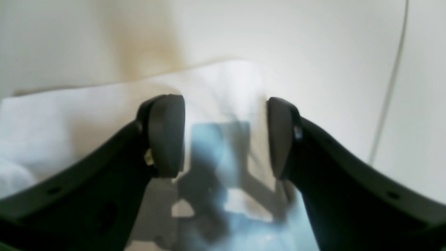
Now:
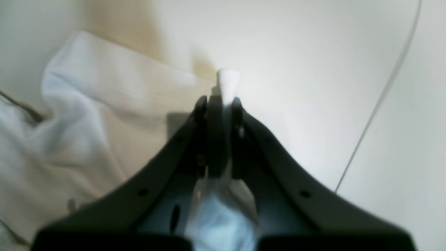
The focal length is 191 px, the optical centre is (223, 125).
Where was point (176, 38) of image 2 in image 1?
[128, 88]
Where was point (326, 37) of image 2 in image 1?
[296, 69]
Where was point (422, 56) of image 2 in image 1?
[418, 79]
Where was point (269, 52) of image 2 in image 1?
[231, 93]
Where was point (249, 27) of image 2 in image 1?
[206, 68]
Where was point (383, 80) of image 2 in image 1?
[372, 112]
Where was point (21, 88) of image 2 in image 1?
out of view
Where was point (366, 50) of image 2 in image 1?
[346, 79]
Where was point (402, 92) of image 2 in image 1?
[399, 123]
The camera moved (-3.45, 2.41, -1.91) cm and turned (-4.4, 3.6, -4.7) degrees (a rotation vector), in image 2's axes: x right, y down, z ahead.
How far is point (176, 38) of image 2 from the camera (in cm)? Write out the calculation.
Same point in image 1: (128, 88)
Lens distortion: small
Without the rotation = (128, 88) rotated by (4.4, -3.6, 4.7) degrees = (115, 62)
Shift in x = 115 - 176 = -61 px
Pixels from centre = 115 - 223 = -108 px
Depth = (focal length * move right - pixels from centre * move ahead) / shift = (191 * (-3.45) - (-108) * (-1.91)) / (-61) = (-658.95 - 206.28) / (-61) = -865.23 / (-61) = 14.2 cm
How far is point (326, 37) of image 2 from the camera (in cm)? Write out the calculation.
Same point in image 1: (296, 69)
Lens distortion: small
Without the rotation = (296, 69) rotated by (4.4, -3.6, 4.7) degrees = (289, 60)
Shift in x = 289 - 326 = -37 px
Pixels from centre = 289 - 223 = 66 px
Depth = (focal length * move right - pixels from centre * move ahead) / shift = (191 * (-3.45) - 66 * (-1.91)) / (-37) = (-658.95 - (-126.06)) / (-37) = -532.89 / (-37) = 14.4 cm
